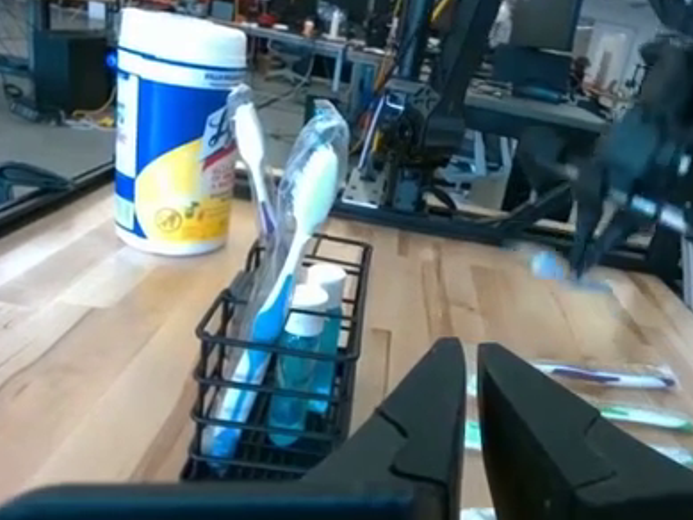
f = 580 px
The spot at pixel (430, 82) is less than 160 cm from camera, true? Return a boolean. True
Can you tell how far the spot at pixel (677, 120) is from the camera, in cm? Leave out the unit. 39.8
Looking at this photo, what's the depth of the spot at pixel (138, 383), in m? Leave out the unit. 0.372
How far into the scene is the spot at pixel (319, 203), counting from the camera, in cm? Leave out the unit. 24.7
